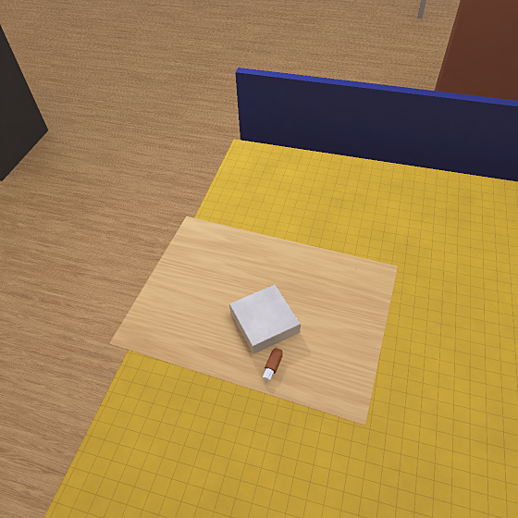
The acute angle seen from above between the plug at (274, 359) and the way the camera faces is 25°.
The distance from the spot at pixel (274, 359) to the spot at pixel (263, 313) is 3 inches.
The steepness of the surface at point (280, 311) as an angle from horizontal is 0°.
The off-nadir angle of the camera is 39°.
